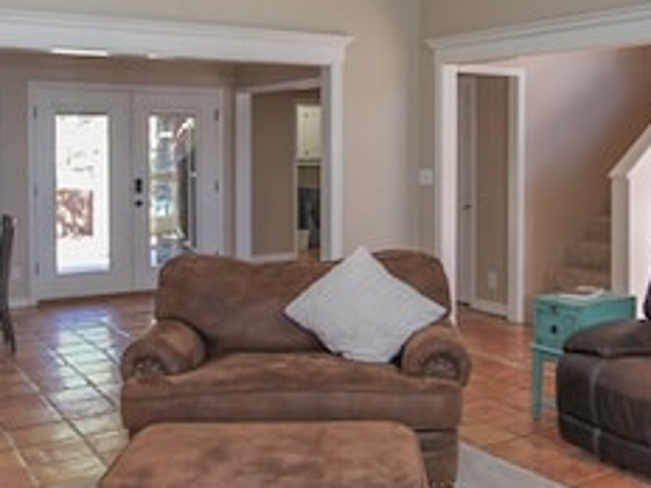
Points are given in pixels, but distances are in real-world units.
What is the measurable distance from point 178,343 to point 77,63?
5.21 metres

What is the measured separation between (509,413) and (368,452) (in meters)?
2.10

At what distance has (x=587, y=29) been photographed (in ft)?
16.6

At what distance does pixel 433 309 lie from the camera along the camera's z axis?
4.05m

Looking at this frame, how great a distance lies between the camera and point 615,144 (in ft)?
25.6

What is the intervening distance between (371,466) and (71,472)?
1878 millimetres

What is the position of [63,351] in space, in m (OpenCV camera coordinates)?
(-1.83, 0.74, 6.56)

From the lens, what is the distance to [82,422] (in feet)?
16.1

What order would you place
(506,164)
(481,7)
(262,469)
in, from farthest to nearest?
(506,164), (481,7), (262,469)

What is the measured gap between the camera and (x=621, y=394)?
3824 millimetres

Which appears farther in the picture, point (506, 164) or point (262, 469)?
point (506, 164)

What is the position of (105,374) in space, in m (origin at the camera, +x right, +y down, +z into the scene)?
(-1.38, 0.81, 5.91)

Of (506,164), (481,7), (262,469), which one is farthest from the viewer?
(506,164)

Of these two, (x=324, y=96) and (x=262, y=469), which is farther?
(x=324, y=96)

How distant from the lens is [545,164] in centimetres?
734

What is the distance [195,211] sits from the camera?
9.49 metres

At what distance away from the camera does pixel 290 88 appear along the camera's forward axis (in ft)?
29.5

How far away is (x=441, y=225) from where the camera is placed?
653cm

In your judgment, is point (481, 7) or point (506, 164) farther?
point (506, 164)

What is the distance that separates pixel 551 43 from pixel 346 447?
10.9ft

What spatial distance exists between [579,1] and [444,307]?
7.19 feet

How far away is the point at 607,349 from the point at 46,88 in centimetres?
603

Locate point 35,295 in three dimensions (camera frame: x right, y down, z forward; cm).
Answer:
(-264, 45, 853)
